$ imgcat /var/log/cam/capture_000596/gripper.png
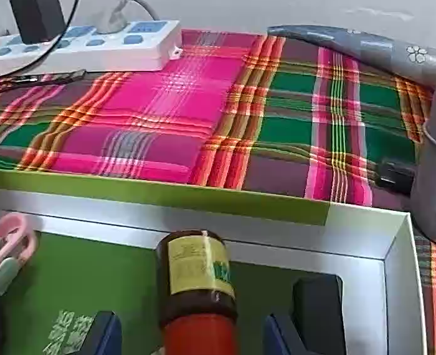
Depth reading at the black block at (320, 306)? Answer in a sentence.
The camera is separated from the black block at (320, 306) by 13.5 centimetres.
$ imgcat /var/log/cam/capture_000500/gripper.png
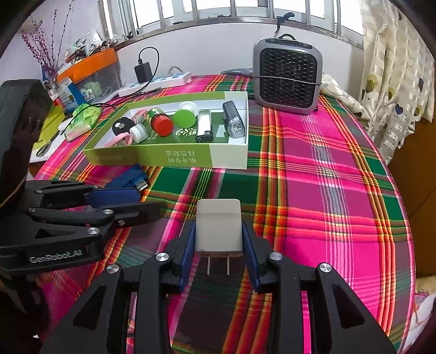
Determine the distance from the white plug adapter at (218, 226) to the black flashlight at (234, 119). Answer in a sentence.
The actual distance between the white plug adapter at (218, 226) and the black flashlight at (234, 119) is close to 14.4 centimetres.
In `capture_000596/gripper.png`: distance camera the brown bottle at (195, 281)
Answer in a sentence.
The distance from the camera to the brown bottle at (195, 281) comes out to 13.8 centimetres.
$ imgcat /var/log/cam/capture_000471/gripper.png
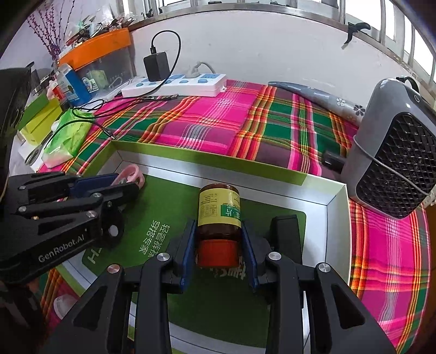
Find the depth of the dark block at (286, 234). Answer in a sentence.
In camera coordinates, the dark block at (286, 234) has a depth of 9.9 centimetres.
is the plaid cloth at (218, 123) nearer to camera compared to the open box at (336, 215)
No.
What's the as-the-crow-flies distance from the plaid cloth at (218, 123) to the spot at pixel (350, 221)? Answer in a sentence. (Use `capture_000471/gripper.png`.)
The straight-line distance between the plaid cloth at (218, 123) and the spot at pixel (350, 221) is 19.9 centimetres.
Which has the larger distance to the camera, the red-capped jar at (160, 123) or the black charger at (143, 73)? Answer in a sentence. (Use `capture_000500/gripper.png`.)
Of the pair the red-capped jar at (160, 123) and the black charger at (143, 73), the one farther out is the black charger.
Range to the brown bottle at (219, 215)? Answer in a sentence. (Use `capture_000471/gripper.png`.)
Relative to the camera, the brown bottle at (219, 215) sits at a depth of 10.3 centimetres.
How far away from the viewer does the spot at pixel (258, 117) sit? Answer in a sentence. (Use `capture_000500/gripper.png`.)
The spot at pixel (258, 117) is at a depth of 25.3 centimetres.
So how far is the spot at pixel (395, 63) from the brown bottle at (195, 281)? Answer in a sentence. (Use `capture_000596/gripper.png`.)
From the spot at pixel (395, 63) to the brown bottle at (195, 281) it is 29.0 centimetres.
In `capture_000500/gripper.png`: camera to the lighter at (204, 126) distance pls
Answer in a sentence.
The lighter at (204, 126) has a depth from the camera of 22.4 centimetres.
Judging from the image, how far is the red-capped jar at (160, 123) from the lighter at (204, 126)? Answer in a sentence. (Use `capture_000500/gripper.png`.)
The red-capped jar at (160, 123) and the lighter at (204, 126) sit about 6.2 centimetres from each other.
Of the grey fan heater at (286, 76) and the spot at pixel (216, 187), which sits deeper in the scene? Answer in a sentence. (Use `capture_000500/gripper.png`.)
Of the grey fan heater at (286, 76) and the spot at pixel (216, 187), the more distant from the viewpoint is the grey fan heater at (286, 76).
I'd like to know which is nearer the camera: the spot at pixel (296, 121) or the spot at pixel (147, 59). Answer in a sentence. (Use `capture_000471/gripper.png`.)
Depth-wise, of the spot at pixel (296, 121) and the spot at pixel (147, 59), the nearer is the spot at pixel (296, 121).
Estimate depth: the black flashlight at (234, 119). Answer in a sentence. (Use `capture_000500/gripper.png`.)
The range from the camera to the black flashlight at (234, 119) is 20.2 centimetres.
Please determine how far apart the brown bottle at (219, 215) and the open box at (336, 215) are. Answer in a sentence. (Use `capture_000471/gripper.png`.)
The segment joining the brown bottle at (219, 215) and the open box at (336, 215) has a length of 9.6 centimetres.
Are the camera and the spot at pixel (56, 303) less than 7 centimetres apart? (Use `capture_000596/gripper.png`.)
No.
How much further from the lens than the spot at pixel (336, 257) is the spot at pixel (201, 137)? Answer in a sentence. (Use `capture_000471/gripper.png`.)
The difference in camera distance, the spot at pixel (201, 137) minus the spot at pixel (336, 257), is 10.8 centimetres.
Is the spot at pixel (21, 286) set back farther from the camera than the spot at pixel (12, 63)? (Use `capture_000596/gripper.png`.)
No.
